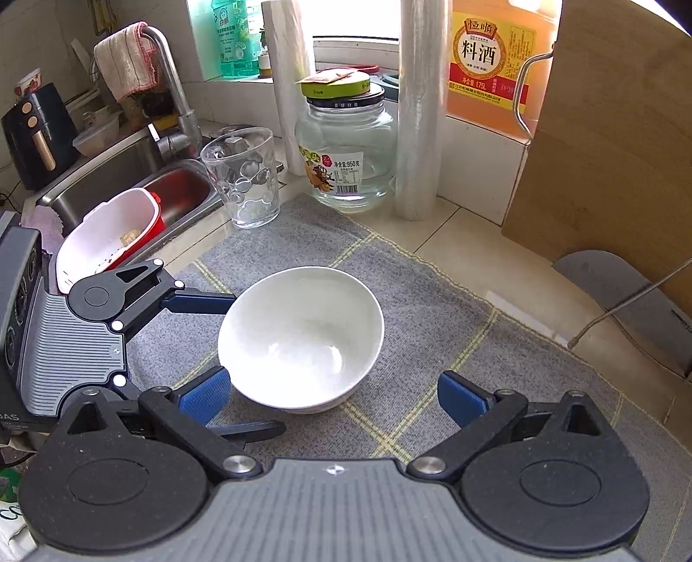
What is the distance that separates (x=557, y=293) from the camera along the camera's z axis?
0.886 ft

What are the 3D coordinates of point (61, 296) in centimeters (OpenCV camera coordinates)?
(-17.1, 0.0, 14.8)

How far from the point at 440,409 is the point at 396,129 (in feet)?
0.890

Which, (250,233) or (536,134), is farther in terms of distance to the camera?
(250,233)

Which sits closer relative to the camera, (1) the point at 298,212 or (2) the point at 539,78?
(2) the point at 539,78

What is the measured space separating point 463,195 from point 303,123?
20.3 cm

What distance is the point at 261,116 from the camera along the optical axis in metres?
0.529

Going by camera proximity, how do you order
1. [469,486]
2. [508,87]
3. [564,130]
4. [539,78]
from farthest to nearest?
[508,87] → [539,78] → [564,130] → [469,486]

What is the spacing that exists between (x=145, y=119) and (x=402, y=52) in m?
0.828

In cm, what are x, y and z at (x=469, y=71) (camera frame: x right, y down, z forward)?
(13.8, -22.8, 24.8)

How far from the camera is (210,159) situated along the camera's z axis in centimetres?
28.6

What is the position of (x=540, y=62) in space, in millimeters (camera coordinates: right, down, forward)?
(182, -206, 182)

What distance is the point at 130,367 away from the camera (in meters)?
0.248

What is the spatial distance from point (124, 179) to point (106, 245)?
406mm

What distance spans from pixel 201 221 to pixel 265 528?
15.92 inches

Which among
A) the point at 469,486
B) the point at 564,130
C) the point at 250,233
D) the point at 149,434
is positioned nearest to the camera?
the point at 469,486

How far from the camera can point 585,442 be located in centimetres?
4.8

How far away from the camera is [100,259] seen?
1.494ft

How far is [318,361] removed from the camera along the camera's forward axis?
0.247 meters

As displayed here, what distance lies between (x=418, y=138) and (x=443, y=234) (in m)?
0.108

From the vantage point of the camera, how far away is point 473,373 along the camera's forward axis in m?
0.230

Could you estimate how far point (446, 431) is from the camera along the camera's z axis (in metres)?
0.203

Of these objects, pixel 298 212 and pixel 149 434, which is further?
pixel 298 212
